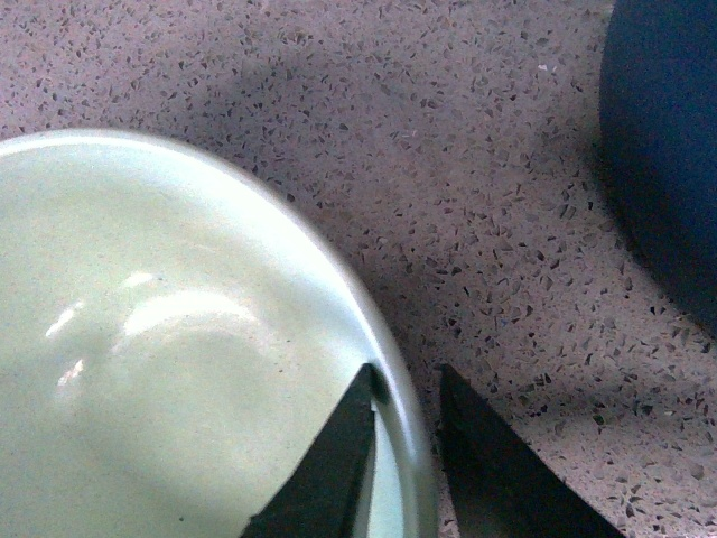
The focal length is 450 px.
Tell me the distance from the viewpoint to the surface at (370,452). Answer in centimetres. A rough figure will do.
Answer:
7
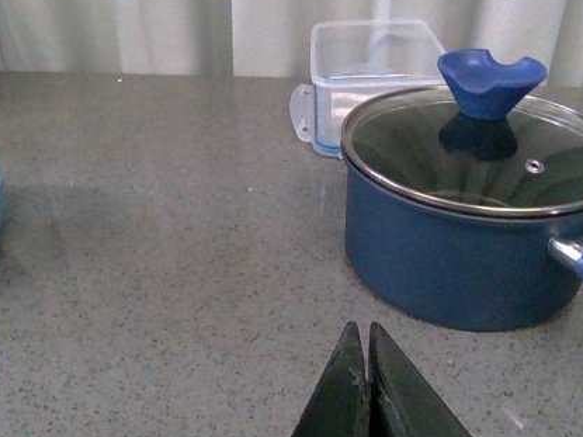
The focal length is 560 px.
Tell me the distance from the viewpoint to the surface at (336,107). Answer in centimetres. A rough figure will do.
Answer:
50
